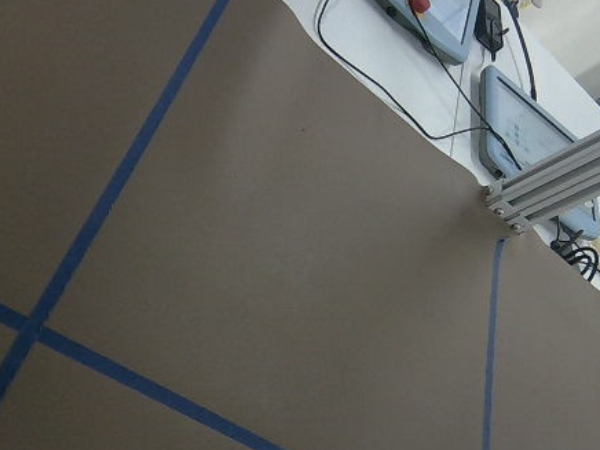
From pixel (51, 0), how far is pixel (453, 306)? I need it in m. Roughly is fine. Return JSON. -> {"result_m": 0.44}
I'd like the distance from the camera to pixel (453, 306). I need it in m. Roughly is fine. Return JSON. -> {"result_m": 0.63}
Which is farther away in this picture, pixel (500, 141) or pixel (299, 106)? Return JSON. -> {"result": "pixel (500, 141)"}
